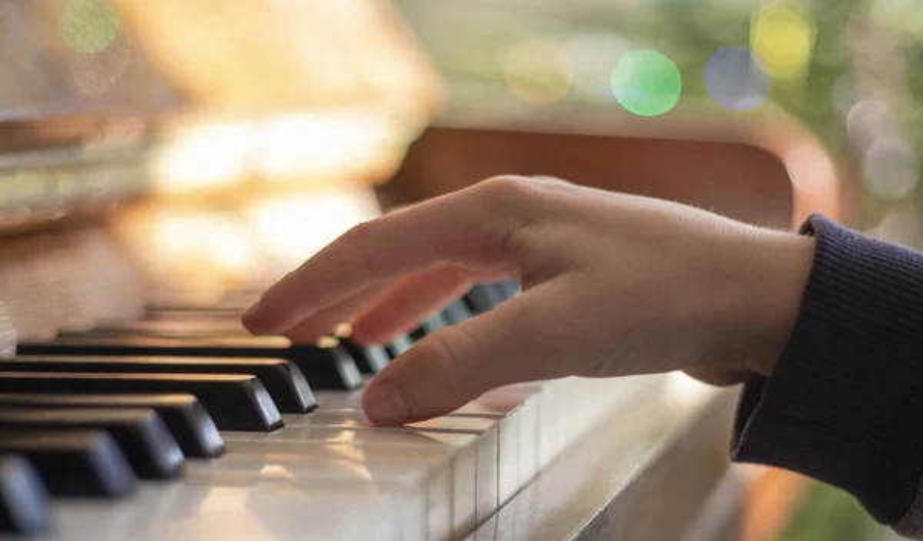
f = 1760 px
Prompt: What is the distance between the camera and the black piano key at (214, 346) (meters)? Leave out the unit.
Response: 0.461

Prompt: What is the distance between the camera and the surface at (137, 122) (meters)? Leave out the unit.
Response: 0.526

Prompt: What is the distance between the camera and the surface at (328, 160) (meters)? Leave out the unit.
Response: 0.681

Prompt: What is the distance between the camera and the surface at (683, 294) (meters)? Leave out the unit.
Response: 0.440

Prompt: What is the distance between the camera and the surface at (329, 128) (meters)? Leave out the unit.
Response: 0.666

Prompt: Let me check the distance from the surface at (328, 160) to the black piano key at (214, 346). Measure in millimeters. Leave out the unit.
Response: 229

